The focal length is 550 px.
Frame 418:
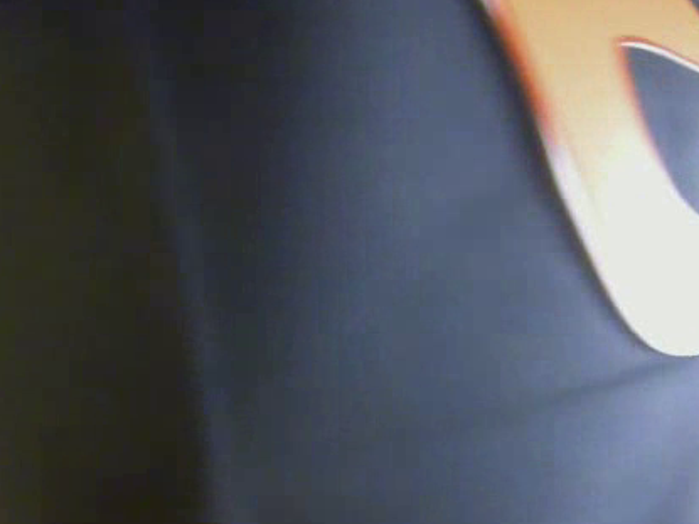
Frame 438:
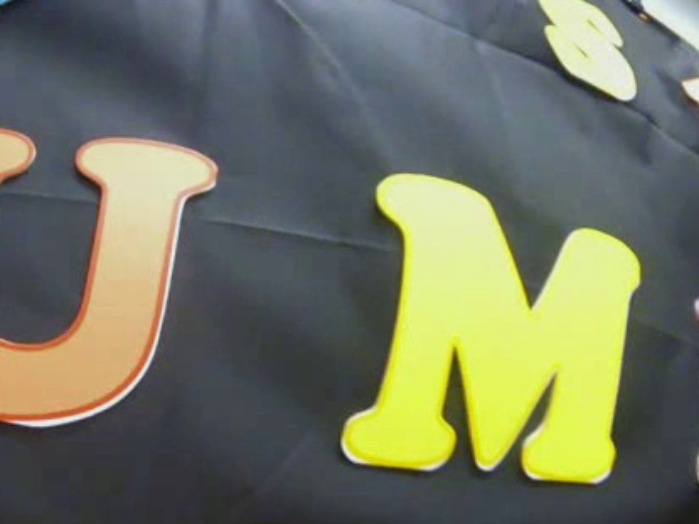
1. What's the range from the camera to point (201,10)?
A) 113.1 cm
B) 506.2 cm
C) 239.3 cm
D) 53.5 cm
D
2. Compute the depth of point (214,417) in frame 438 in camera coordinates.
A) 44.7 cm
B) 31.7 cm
A
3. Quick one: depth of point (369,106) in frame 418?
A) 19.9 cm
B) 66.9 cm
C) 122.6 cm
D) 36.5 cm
A
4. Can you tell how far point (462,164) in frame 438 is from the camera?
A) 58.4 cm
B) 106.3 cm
A
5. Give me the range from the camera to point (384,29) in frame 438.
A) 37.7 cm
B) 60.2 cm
B
